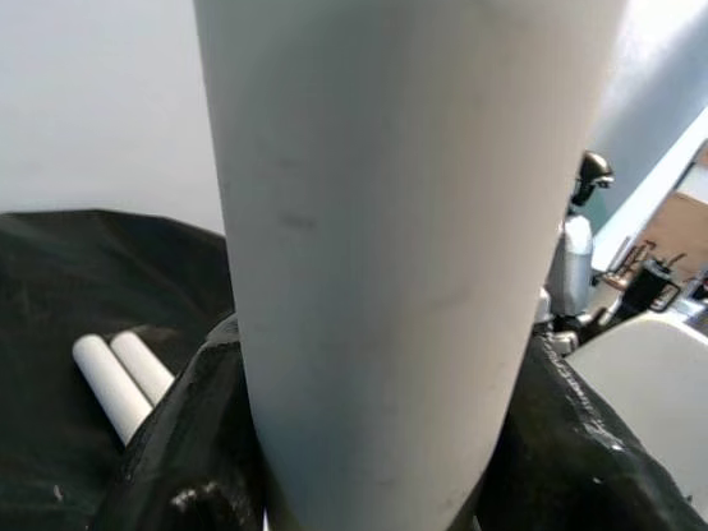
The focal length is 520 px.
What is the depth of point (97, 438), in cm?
37.1
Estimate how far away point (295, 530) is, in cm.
6.7
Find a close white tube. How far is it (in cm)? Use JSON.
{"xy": [122, 400], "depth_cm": 37.1}
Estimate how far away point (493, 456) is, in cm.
6.3
